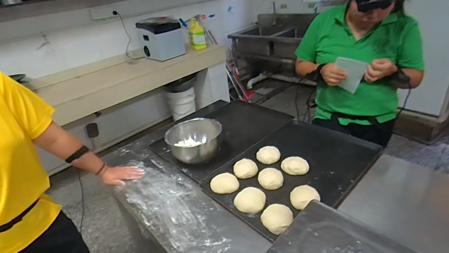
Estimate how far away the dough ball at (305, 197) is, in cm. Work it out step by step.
Edges: (290, 202), (316, 190)
Physical size ≈ 9.1 cm
Size in pixels = √((316 - 290)² + (202 - 190)²) = 29 px
Focal length ≈ 260 px
Distance = focal length × physical size / size in pixels = 260 × 9.1 / 29 = 81.6 cm
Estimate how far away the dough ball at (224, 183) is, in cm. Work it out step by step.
Edges: (209, 183), (239, 183)
Physical size ≈ 10.5 cm
Size in pixels = 239 - 209 = 30 px
Distance = focal length × physical size / size in pixels = 260 × 10.5 / 30 = 91.0 cm
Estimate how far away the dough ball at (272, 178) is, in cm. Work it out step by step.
Edges: (257, 178), (283, 178)
Physical size ≈ 9.1 cm
Size in pixels = 283 - 257 = 26 px
Distance = focal length × physical size / size in pixels = 260 × 9.1 / 26 = 91.0 cm
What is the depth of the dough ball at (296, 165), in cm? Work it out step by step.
Edges: (280, 165), (309, 165)
Physical size ≈ 10.6 cm
Size in pixels = 309 - 280 = 29 px
Distance = focal length × physical size / size in pixels = 260 × 10.6 / 29 = 95.0 cm
